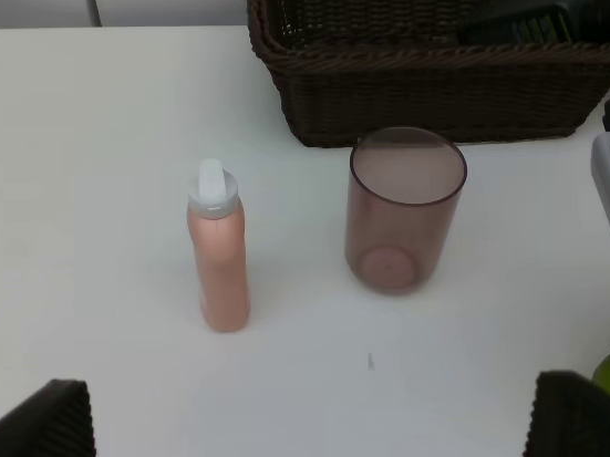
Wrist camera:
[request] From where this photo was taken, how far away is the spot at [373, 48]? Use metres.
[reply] 0.643 m
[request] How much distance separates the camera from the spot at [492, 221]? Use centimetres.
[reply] 50.8 cm
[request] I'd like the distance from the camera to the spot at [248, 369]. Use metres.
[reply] 0.422 m
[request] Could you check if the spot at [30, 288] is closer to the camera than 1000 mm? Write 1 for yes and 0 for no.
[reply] 1
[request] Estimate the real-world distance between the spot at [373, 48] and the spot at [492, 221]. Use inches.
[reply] 8.9 in
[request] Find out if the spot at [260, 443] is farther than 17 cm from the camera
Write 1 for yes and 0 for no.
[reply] 1
